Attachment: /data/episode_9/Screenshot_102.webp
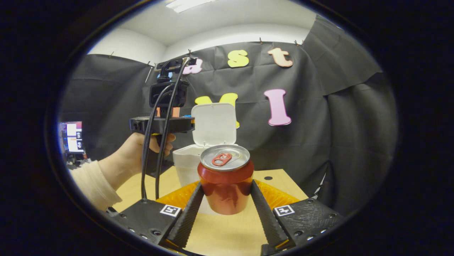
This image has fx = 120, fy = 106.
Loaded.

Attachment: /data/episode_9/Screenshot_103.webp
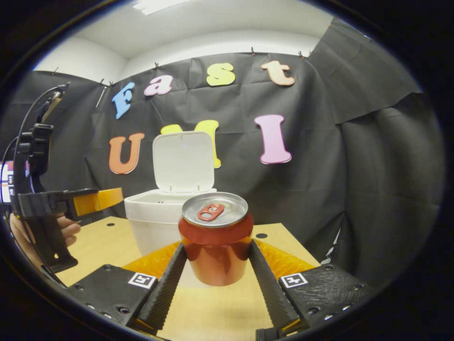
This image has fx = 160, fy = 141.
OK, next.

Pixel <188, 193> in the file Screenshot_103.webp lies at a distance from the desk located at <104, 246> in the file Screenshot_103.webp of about 52 cm.
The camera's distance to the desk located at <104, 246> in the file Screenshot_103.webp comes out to 41 cm.
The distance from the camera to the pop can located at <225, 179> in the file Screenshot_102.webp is 10 cm.
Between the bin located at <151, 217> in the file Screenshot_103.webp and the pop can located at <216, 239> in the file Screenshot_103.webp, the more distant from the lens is the bin.
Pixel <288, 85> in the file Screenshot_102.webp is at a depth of 70 cm.
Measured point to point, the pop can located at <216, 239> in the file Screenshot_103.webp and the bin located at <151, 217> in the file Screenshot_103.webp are 22 cm apart.
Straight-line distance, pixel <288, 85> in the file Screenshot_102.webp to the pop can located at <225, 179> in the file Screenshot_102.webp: 89 cm.
